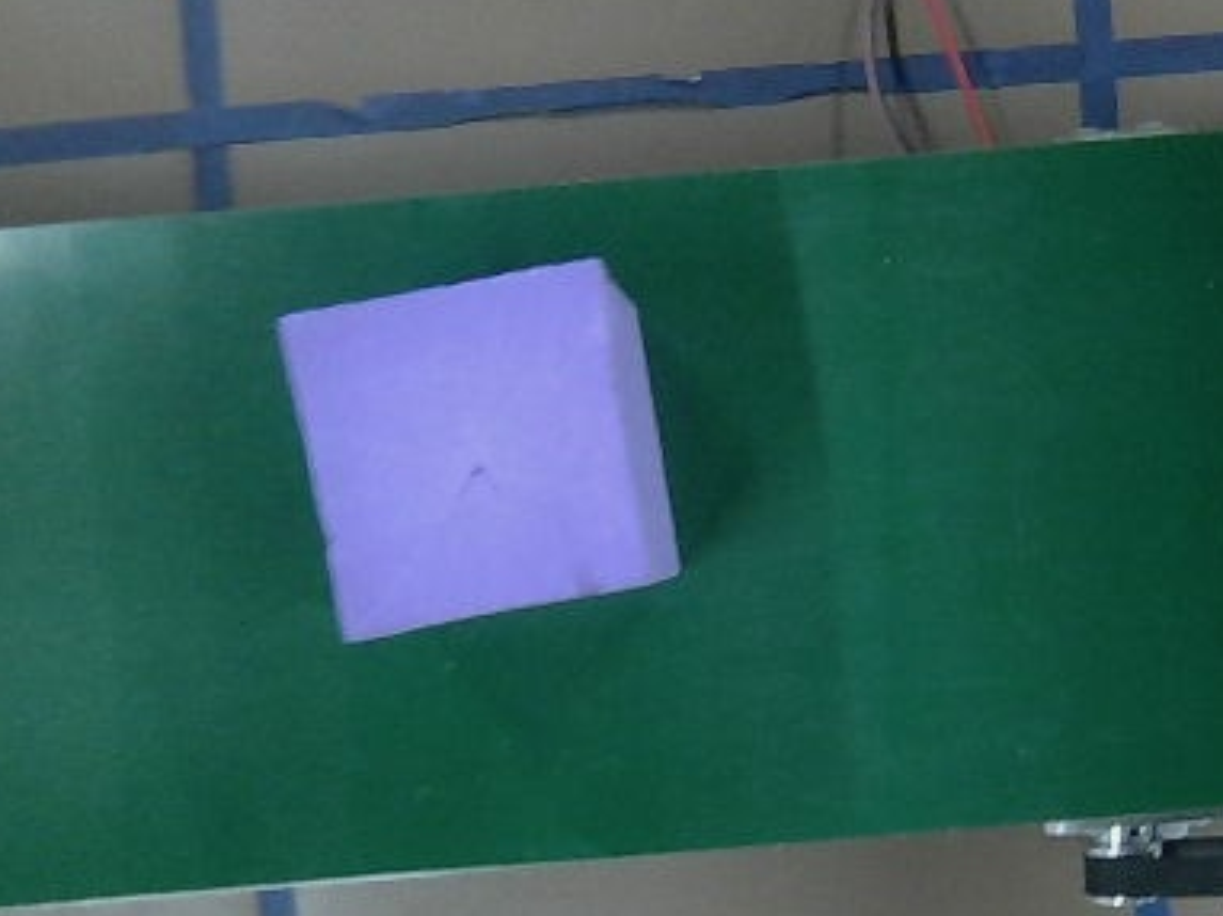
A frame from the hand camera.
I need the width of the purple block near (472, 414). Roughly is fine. 7 cm
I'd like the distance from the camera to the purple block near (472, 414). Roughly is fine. 30 cm
